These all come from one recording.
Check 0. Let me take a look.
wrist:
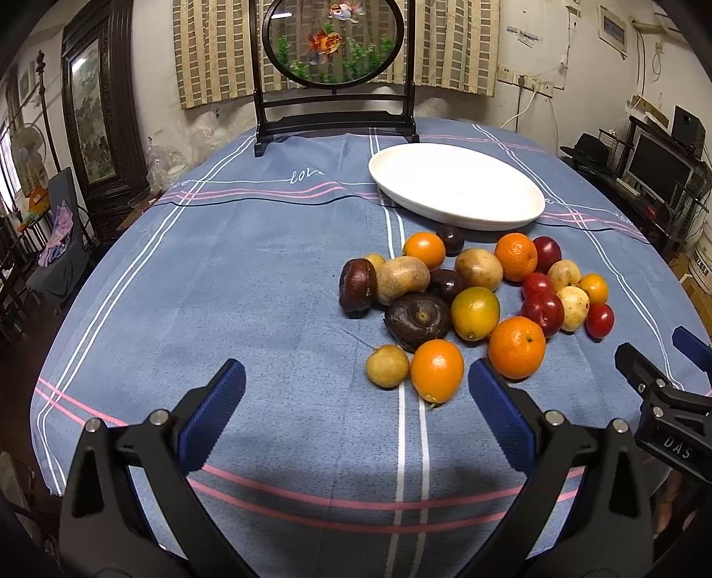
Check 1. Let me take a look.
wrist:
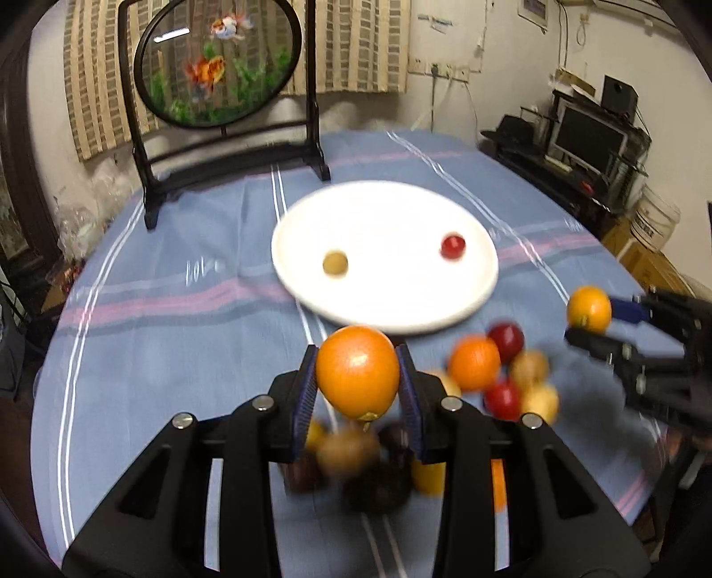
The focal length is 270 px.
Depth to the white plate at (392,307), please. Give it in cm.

26.4cm

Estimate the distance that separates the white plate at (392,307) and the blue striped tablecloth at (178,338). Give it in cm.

21.9cm

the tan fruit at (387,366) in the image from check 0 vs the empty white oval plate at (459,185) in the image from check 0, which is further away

the empty white oval plate

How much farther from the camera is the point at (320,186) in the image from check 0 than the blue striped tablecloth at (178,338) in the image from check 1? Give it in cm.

12.8cm

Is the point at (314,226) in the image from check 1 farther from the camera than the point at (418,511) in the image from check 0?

yes

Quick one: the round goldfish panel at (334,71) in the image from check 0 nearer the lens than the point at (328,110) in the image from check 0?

yes

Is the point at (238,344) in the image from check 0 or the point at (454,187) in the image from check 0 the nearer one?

the point at (238,344) in the image from check 0

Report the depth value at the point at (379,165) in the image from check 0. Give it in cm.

37.4cm

